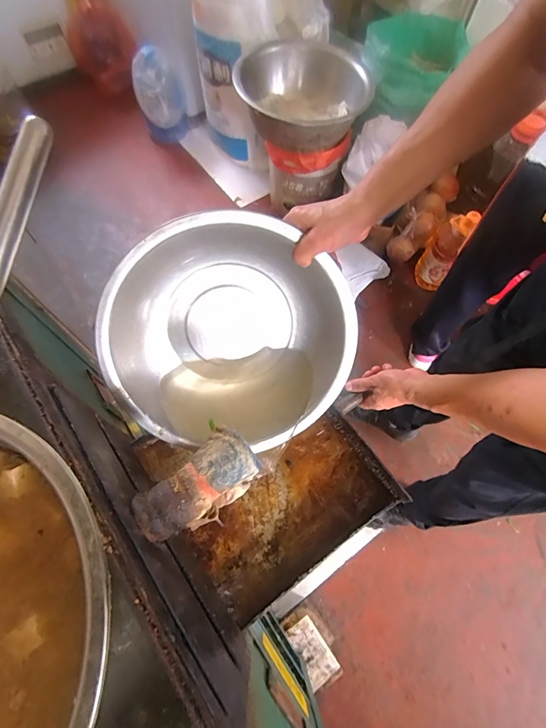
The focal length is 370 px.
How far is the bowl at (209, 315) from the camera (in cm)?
53.6
